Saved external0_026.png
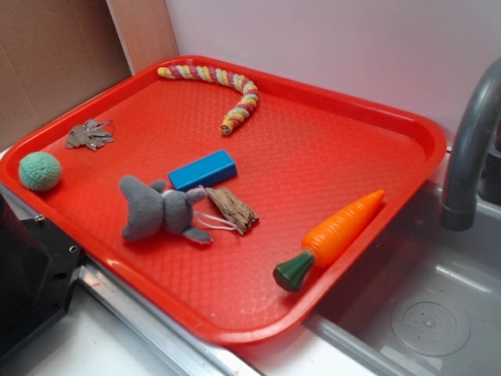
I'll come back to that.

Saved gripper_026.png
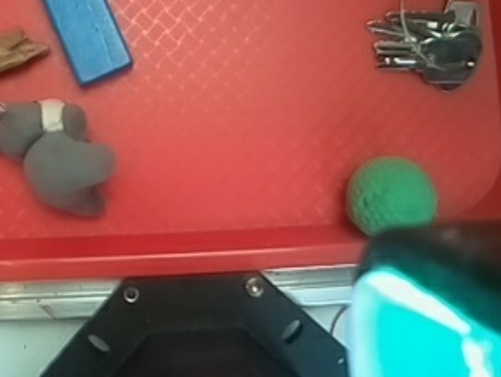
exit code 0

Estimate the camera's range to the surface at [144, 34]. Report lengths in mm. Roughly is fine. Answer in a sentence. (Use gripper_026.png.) The distance from the camera to the surface at [144, 34] is 301 millimetres.
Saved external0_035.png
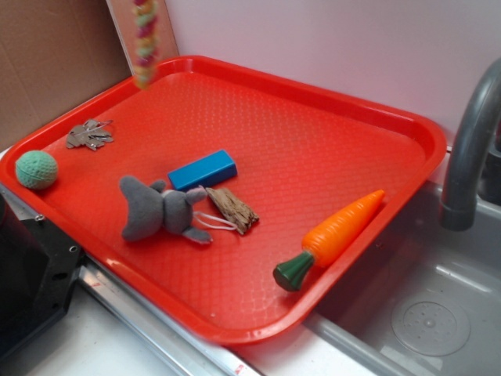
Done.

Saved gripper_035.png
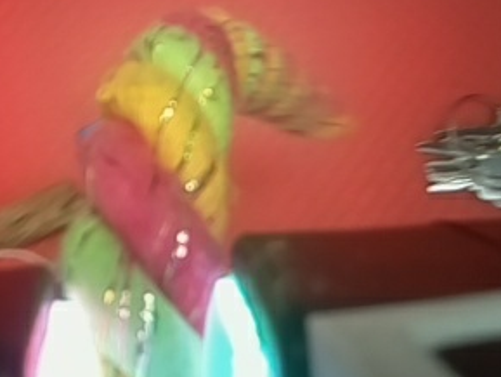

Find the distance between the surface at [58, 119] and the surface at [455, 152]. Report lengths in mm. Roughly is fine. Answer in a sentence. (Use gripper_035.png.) The real-world distance between the surface at [58, 119] and the surface at [455, 152] is approximately 218 millimetres.
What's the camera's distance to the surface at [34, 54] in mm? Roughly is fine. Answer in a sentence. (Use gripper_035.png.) The estimated depth of the surface at [34, 54] from the camera is 302 millimetres.
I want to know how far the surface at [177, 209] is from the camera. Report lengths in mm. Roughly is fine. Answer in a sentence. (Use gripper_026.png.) The surface at [177, 209] has a depth from the camera of 309 millimetres.
